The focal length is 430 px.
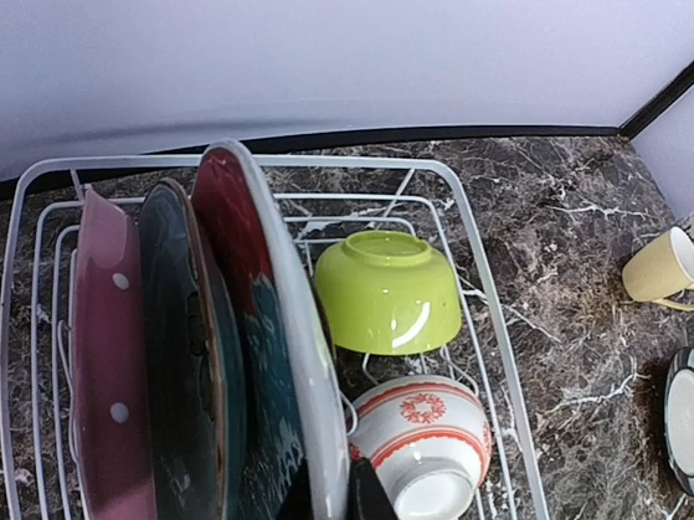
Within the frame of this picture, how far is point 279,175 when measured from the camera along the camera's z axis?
0.404m

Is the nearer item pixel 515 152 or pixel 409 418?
pixel 409 418

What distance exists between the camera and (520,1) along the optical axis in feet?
1.171

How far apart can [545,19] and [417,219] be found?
27.7cm

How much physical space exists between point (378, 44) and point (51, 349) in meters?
0.385

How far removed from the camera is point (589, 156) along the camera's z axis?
63.0 centimetres

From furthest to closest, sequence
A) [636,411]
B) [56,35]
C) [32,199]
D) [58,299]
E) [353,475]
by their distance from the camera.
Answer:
[636,411]
[32,199]
[58,299]
[56,35]
[353,475]

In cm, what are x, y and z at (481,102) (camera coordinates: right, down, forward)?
(17.8, -20.6, 51.7)

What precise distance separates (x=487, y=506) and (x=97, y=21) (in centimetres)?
50.5

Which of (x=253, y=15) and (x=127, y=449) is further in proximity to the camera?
(x=253, y=15)

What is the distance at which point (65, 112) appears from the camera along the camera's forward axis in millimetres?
287

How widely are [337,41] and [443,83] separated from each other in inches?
6.40

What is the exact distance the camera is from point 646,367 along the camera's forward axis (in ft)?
1.559

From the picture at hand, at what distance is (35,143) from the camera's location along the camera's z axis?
11.76 inches

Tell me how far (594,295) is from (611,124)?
482 millimetres

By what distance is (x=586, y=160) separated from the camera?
2.044 ft

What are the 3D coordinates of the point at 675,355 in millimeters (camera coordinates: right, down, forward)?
(466, 137, 468)

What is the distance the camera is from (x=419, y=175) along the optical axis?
465 millimetres

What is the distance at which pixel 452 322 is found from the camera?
264 mm

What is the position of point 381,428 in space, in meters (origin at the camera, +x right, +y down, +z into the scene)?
(0.021, 0.097, 0.233)

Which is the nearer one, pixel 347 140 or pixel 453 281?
pixel 453 281

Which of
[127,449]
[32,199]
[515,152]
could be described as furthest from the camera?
[515,152]

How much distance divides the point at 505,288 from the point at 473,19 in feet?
0.929
